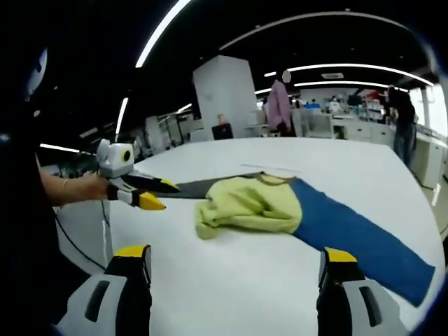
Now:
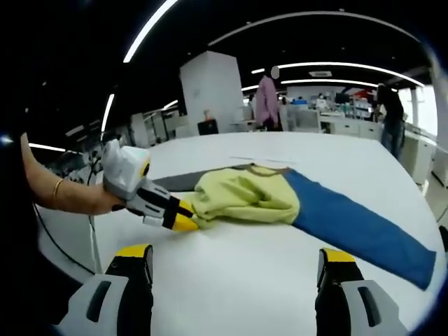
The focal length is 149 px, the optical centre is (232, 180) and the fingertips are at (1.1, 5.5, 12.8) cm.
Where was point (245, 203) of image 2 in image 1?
[250, 212]
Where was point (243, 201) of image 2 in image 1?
[248, 210]
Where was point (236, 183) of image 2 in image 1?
[244, 193]
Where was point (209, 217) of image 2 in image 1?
[216, 224]
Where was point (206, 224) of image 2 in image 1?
[213, 231]
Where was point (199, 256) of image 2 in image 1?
[204, 261]
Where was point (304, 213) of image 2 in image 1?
[306, 223]
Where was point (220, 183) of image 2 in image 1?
[229, 193]
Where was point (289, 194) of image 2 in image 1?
[293, 204]
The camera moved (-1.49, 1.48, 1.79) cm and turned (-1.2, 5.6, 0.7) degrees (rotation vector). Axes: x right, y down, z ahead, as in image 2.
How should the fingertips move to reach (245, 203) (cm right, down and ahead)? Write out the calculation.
Match in image 1: (250, 212)
Lens distortion: small
With the camera's turn undone = (250, 212) rotated by (1.2, -5.6, -0.7) degrees = (236, 208)
Disparity in x = 236 - 245 = -9 px, too small to triangulate
Estimated depth ≈ 26.2 cm
Right of the camera = (x - centre x) · depth / focal length = (245 - 232) · 26.2 / 149 = 2.3 cm
Down from the camera = (y - centre y) · depth / focal length = (203 - 180) · 26.2 / 149 = 4.0 cm
From the fingertips = (right, down, depth) - fingertips = (2.3, 4.0, 26.2) - (1.1, 5.5, 12.8) = (1.2, -1.5, 13.4) cm
If I closed now, would that point be between the fingertips? no
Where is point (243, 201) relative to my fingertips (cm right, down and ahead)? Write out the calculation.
Match in image 1: (248, 210)
Lens distortion: small
With the camera's turn undone = (248, 210) rotated by (1.2, -5.6, -0.7) degrees = (234, 206)
Disparity in x = 234 - 243 = -9 px, too small to triangulate
Estimated depth ≈ 26.5 cm
Right of the camera = (x - centre x) · depth / focal length = (243 - 232) · 26.5 / 149 = 2.0 cm
Down from the camera = (y - centre y) · depth / focal length = (201 - 180) · 26.5 / 149 = 3.7 cm
From the fingertips = (right, down, depth) - fingertips = (2.0, 3.7, 26.5) - (1.1, 5.5, 12.8) = (0.9, -1.8, 13.7) cm
If I closed now, would that point be between the fingertips? no
